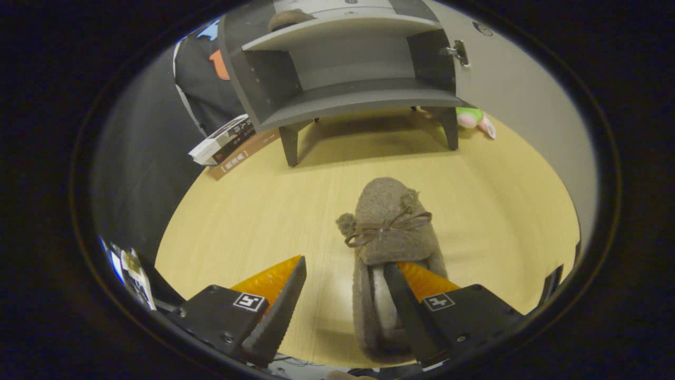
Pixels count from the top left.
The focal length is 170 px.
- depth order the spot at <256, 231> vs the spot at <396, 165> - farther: The spot at <396, 165>.
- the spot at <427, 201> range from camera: 23.6 centimetres.
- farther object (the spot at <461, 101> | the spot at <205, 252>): The spot at <205, 252>.
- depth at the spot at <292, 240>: 23.6 centimetres.
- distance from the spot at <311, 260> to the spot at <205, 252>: 24.1 centimetres.
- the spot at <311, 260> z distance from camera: 20.8 centimetres.
